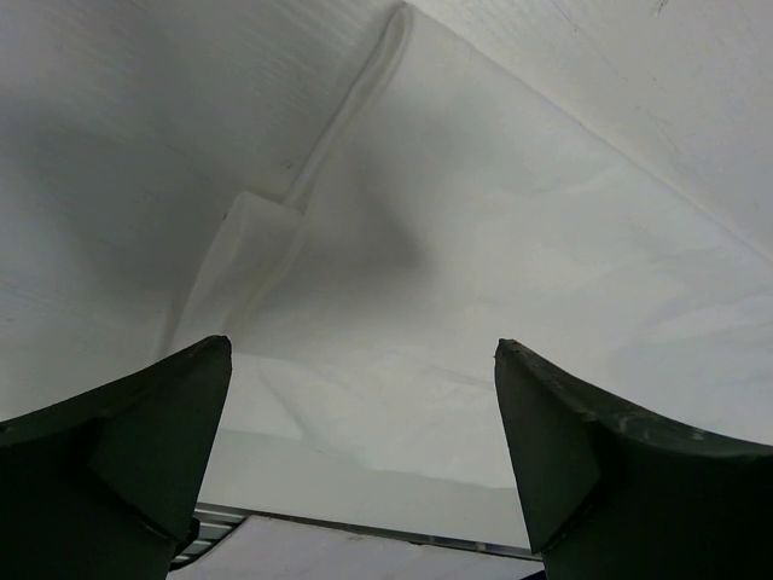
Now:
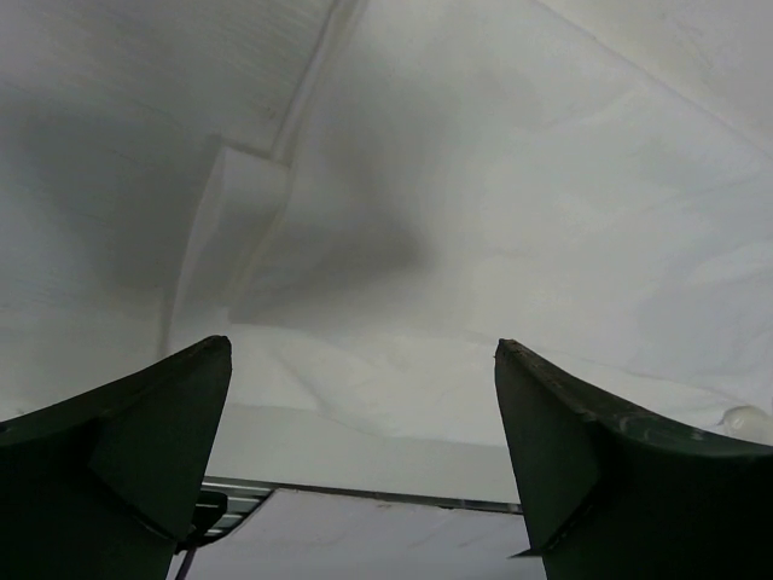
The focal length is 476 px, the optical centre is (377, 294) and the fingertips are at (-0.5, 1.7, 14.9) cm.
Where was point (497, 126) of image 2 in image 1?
[492, 189]
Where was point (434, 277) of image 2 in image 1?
[423, 316]
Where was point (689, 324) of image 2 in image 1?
[657, 376]
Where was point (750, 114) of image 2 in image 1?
[712, 195]
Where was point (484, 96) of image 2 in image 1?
[483, 163]
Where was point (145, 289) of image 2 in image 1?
[148, 313]
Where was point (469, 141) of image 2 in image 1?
[466, 200]
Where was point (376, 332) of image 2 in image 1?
[363, 366]
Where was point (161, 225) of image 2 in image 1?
[173, 256]
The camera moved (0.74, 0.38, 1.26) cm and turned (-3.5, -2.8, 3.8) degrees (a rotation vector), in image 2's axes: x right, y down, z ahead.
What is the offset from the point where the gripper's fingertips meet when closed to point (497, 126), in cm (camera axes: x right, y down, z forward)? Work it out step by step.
Same point in image 1: (492, 189)
Lens distortion: small
Without the rotation = (492, 189) rotated by (3.5, 2.8, -3.8) degrees = (511, 148)
Shift in y = 148 - 126 = 22 px
Pixels from centre = 148 - 294 = -146 px
Depth = (focal length · move down - pixels from centre · move ahead) / shift = (476 · 0.38 - (-146) · 1.26) / 22 = (180.88 - (-183.96)) / 22 = 364.84 / 22 = 16.6 cm
Right of the camera = (x - centre x) · depth / focal length = (497 - 377) · 16.6 / 476 = 4.2 cm
Down from the camera = (y - centre y) · depth / focal length = (126 - 294) · 16.6 / 476 = -5.9 cm
Offset = (right, down, depth) - fingertips = (4.2, -5.9, 16.6) - (-0.5, 1.7, 14.9) = (4.7, -7.6, 1.7) cm
Would closing now pinch that exact spot? no
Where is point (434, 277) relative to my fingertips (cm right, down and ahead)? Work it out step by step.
Same point in image 1: (423, 316)
Lens distortion: small
Without the rotation = (423, 316) rotated by (3.5, 2.8, -3.8) degrees = (447, 283)
Shift in x = 447 - 434 = 13 px
Pixels from centre = 447 - 377 = 70 px
Depth = (focal length · move right - pixels from centre · move ahead) / shift = (476 · 0.74 - 70 · 1.26) / 13 = (352.24 - 88.2) / 13 = 264.04 / 13 = 20.3 cm
Right of the camera = (x - centre x) · depth / focal length = (434 - 377) · 20.3 / 476 = 2.4 cm
Down from the camera = (y - centre y) · depth / focal length = (277 - 294) · 20.3 / 476 = -0.7 cm
Offset = (right, down, depth) - fingertips = (2.4, -0.7, 20.3) - (-0.5, 1.7, 14.9) = (2.9, -2.4, 5.4) cm
Would closing now pinch that exact spot? no
